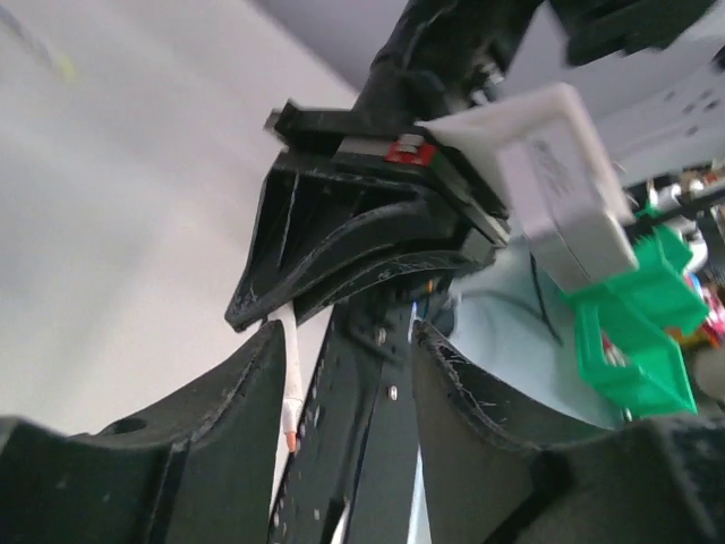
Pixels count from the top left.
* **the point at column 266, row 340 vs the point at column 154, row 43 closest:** point at column 266, row 340
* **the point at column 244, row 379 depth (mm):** 97
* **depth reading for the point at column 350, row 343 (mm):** 446
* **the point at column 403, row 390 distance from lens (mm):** 461
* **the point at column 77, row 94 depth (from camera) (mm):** 379
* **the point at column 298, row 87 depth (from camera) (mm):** 574
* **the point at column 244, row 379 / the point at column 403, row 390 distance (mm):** 380
